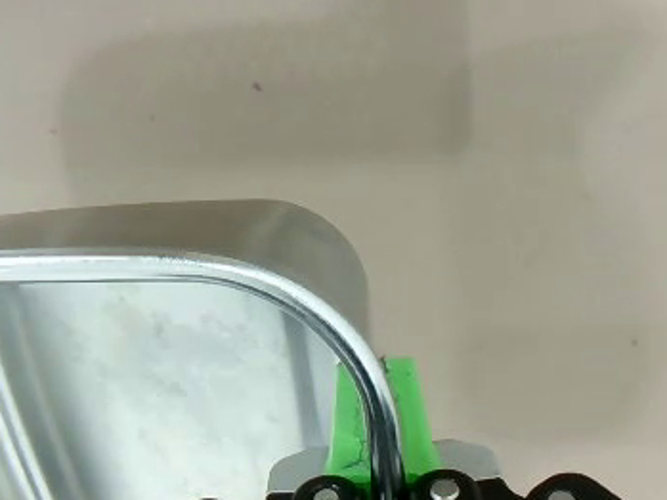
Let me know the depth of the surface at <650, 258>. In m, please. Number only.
0.26
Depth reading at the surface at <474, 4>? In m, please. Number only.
0.23
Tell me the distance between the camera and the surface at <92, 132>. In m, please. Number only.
0.26
